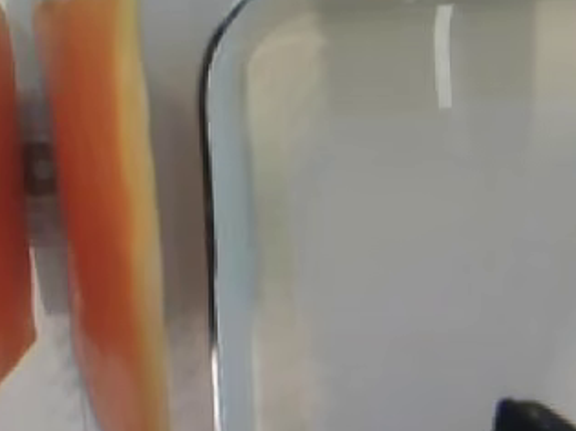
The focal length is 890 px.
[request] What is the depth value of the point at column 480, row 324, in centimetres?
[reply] From the viewpoint of this photo, the point at column 480, row 324 is 24.0 cm away.
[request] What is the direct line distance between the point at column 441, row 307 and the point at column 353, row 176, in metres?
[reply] Straight-line distance, the point at column 441, row 307 to the point at column 353, row 176: 0.042 m.
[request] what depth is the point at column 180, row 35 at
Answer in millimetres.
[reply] The point at column 180, row 35 has a depth from the camera of 218 mm.
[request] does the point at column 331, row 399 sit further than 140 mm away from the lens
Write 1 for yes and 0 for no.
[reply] 1
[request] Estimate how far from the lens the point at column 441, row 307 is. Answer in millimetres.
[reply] From the lens, the point at column 441, row 307 is about 239 mm away.
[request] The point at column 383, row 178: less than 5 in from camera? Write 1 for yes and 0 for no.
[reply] 0
